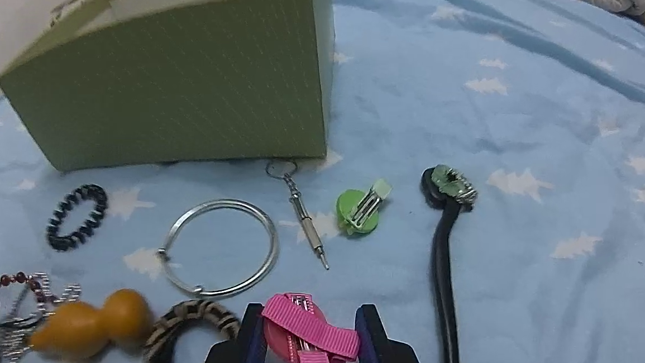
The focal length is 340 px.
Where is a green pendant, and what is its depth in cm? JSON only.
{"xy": [450, 183], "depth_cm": 17.8}
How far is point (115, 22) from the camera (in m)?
0.142
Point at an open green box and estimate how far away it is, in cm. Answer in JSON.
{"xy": [176, 77], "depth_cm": 17.1}
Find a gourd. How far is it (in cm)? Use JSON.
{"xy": [92, 325], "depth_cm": 13.3}
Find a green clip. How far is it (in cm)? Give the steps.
Location: (358, 211)
Edges: (358, 189), (372, 231)
Size in pixels = sqrt((372 - 358)**2 + (231 - 189)**2) = 44 px
Real size ~ 2.3 cm
Distance from the camera = focal length * real size / size in pixels = 340 * 2.3 / 44 = 17.8 cm
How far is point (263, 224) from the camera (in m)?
0.186
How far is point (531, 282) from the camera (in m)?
0.142
